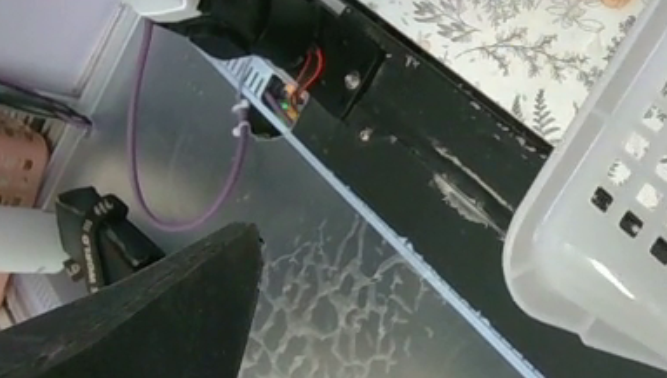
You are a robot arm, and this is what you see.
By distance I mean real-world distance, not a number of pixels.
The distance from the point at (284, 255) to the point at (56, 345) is 59.1 cm.
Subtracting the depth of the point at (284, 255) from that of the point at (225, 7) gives -9.6 cm.
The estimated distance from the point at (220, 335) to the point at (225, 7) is 48.5 cm.
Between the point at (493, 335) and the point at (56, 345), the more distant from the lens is the point at (493, 335).
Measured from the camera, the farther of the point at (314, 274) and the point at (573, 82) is the point at (314, 274).
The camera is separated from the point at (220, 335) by 13.3 cm.
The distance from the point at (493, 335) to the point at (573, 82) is 18.7 cm.
